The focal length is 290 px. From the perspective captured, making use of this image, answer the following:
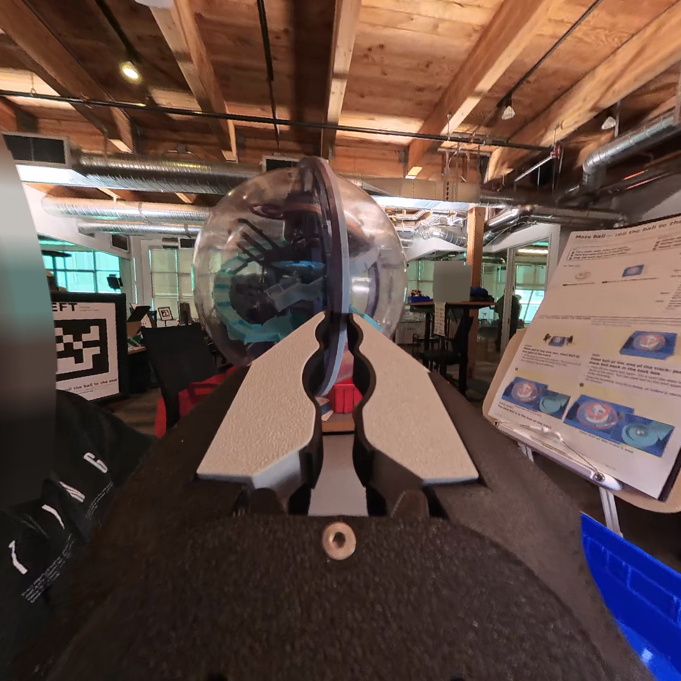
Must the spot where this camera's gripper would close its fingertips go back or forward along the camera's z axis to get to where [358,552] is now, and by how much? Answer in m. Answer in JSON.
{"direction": "back", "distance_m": 0.104}

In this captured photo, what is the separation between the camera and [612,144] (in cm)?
283.5

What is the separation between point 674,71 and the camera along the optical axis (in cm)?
274.0

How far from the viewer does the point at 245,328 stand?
0.164m

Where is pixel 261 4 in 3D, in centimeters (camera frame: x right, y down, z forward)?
(-59.4, -252.6, 214.9)

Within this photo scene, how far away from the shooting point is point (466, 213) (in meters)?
4.514

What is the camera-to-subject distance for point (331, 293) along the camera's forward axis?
5.52 inches

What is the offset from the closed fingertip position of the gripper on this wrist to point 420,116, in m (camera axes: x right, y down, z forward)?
(0.969, -2.687, 3.293)

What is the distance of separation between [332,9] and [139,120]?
8.984 feet

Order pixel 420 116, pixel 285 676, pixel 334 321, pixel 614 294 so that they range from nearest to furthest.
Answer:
pixel 285 676 < pixel 334 321 < pixel 614 294 < pixel 420 116

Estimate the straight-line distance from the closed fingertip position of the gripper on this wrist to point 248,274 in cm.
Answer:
5.6

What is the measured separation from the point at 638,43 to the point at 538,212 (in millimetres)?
1698

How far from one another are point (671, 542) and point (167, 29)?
4393mm

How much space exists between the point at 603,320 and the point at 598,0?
327.5cm

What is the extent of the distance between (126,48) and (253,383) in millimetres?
4011

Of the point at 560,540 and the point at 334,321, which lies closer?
the point at 560,540

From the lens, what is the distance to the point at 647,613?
0.335 metres

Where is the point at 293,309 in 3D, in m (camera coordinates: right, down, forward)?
(-0.026, -0.017, 0.156)

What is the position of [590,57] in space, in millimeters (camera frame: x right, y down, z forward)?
(2302, -2609, 2632)

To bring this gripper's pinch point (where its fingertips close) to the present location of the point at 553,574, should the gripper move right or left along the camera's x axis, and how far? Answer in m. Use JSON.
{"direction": "right", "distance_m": 0.036}

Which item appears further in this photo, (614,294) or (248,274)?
(614,294)

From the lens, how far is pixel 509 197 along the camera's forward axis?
160.45 inches

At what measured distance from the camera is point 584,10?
2221mm

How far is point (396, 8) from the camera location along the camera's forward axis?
2222 mm

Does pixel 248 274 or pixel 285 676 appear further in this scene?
pixel 248 274

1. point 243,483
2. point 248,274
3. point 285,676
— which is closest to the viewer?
point 285,676

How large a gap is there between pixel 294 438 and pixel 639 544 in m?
2.255
